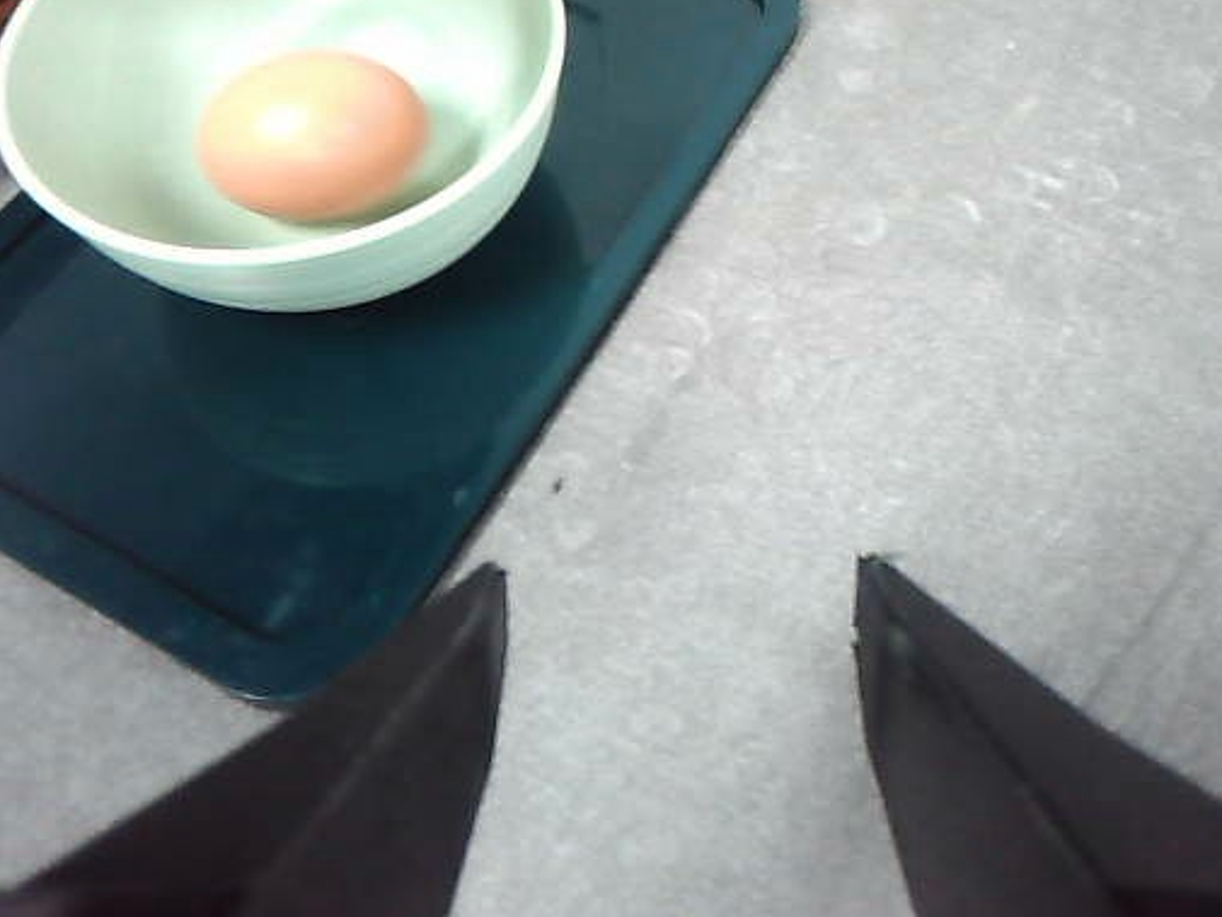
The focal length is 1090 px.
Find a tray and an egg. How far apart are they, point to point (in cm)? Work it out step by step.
Tray: at (250, 482), depth ≈ 26.7 cm
Egg: at (313, 131), depth ≈ 26.5 cm
Difference across the image ≈ 8.6 cm
Depth difference = 26.7 - 26.5 = 0.2 cm
Straight-line distance = sqrt(difference across the image^2 + depth difference^2) = sqrt(8.6^2 + 0.2^2) = 8.6 cm
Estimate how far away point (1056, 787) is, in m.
0.08
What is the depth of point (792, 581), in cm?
26.0
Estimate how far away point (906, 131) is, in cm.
33.4
